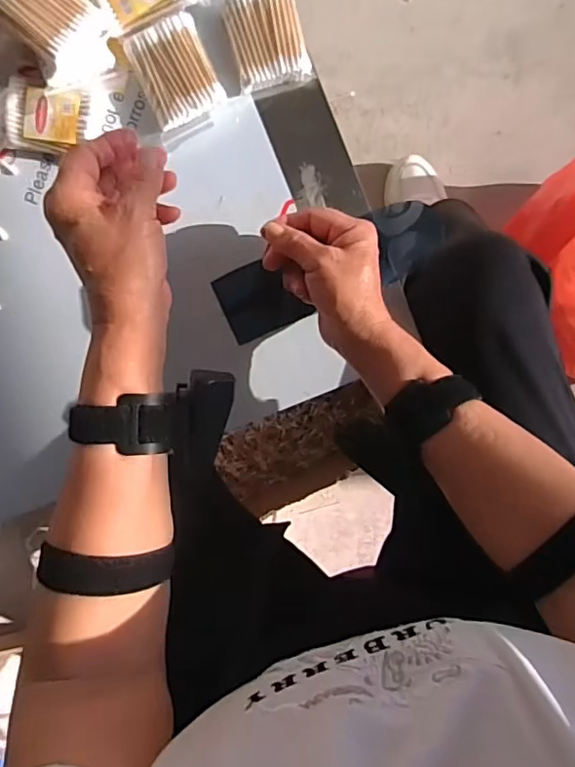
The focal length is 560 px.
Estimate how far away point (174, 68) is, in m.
0.444
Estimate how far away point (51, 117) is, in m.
0.447
